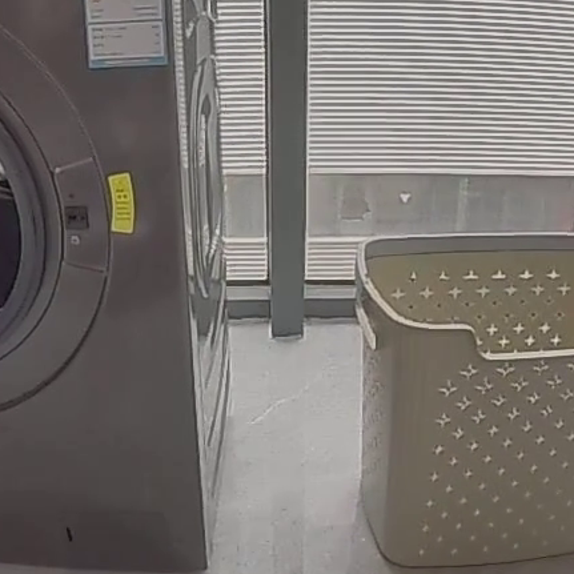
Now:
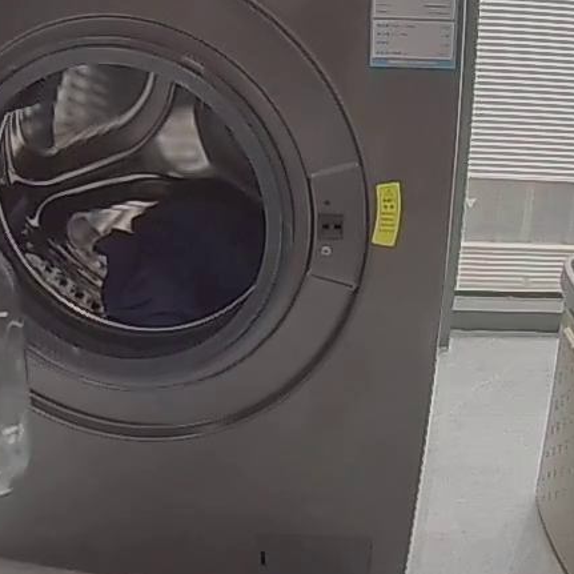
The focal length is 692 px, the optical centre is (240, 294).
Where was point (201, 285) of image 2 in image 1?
[0, 279]
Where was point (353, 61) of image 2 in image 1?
[76, 65]
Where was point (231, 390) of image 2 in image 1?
[13, 374]
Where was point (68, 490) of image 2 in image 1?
out of view
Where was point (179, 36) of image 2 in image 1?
out of view
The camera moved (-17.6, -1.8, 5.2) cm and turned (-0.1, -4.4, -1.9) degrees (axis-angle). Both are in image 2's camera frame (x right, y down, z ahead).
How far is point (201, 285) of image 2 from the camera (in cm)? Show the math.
Same point in image 1: (0, 279)
Lens distortion: too large to triangulate
Depth ~ 67.7 cm
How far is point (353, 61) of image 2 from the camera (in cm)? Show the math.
Same point in image 1: (76, 65)
Lens distortion: too large to triangulate
Depth ~ 51.8 cm
